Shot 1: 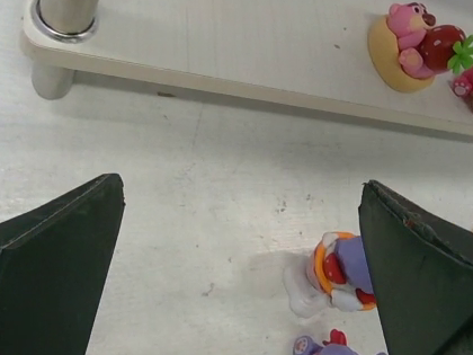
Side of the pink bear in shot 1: right.
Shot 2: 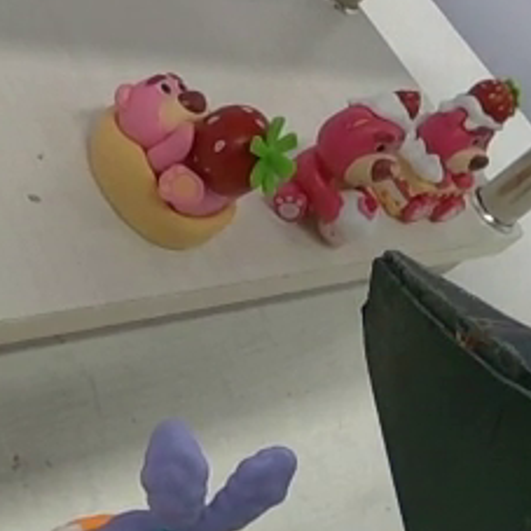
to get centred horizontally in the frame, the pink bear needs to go right.
